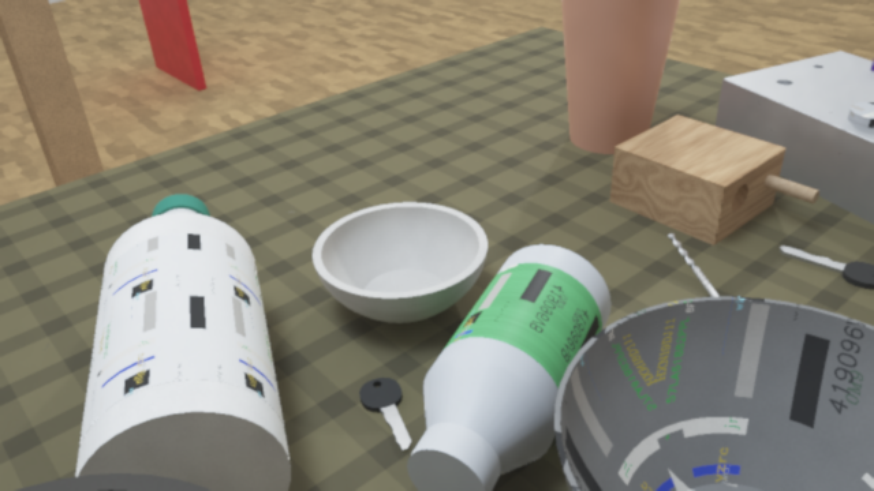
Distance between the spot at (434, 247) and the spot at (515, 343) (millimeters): 137 mm
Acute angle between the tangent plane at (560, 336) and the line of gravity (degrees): 46 degrees
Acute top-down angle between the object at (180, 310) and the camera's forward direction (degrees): 15 degrees
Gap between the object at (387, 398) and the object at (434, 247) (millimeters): 29 mm
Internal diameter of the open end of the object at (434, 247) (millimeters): 79 mm
